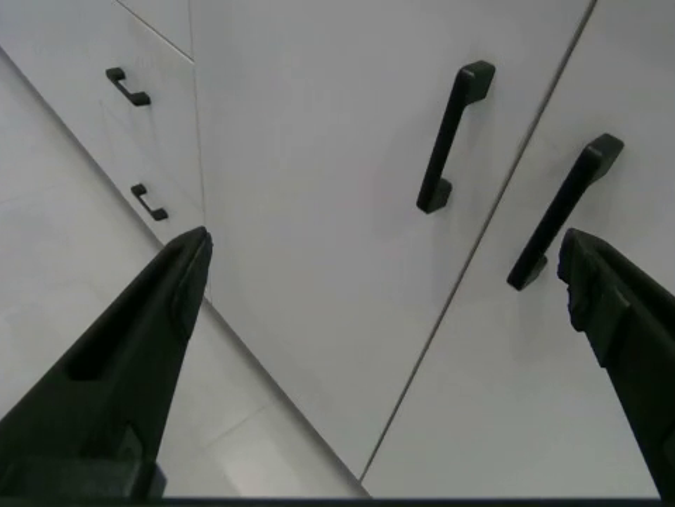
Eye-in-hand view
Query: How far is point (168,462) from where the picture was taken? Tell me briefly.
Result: 729 mm.
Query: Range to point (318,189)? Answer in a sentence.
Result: That's 420 mm.
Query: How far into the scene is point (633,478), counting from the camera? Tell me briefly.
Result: 271 mm.
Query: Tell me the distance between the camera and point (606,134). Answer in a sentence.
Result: I'd estimate 211 mm.
